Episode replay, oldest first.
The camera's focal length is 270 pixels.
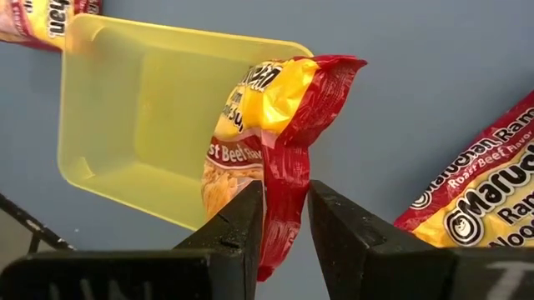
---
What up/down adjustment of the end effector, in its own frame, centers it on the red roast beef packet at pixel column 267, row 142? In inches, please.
Jog 0.9 inches up.
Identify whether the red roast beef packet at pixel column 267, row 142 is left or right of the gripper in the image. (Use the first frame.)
I'm going with left.
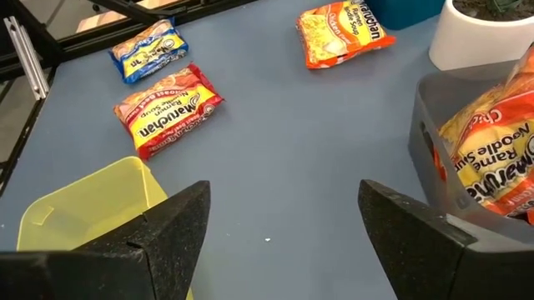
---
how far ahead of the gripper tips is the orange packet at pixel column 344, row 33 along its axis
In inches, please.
Still 12.7 inches.
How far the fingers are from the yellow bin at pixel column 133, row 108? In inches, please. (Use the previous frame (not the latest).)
roughly 8.4 inches
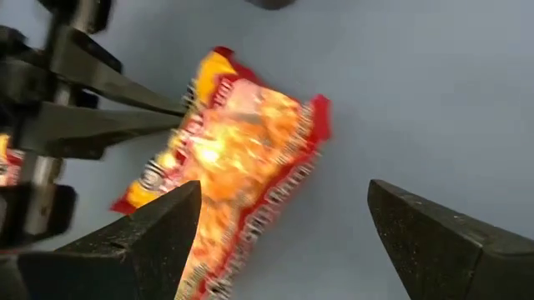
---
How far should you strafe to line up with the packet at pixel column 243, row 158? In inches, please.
0.8 inches to the left, approximately.
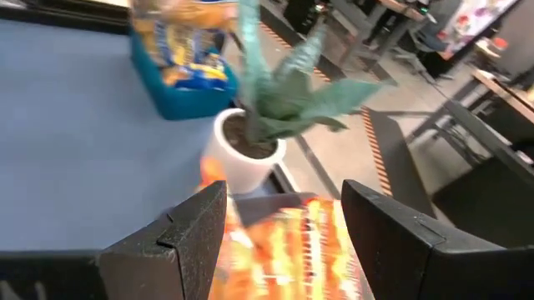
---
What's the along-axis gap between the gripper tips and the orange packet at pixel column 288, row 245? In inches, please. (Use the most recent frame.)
Approx. 3.3 inches.
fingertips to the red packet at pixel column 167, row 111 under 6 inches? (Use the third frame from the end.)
No
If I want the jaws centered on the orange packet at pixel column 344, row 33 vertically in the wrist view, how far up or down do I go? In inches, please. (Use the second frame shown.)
Estimate: 2.9 inches up.
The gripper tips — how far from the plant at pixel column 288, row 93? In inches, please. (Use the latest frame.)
Around 6.4 inches, I'd say.
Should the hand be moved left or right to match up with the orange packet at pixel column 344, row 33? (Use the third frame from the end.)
Going by the photo, right.
